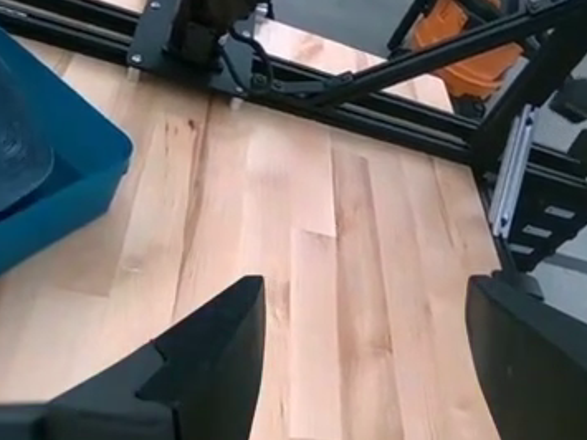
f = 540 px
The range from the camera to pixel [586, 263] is 212 cm.
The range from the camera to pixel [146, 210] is 46 cm.
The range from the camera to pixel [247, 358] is 9 cm.
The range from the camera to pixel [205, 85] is 56 cm.
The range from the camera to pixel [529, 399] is 8 cm.
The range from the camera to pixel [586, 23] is 52 cm.
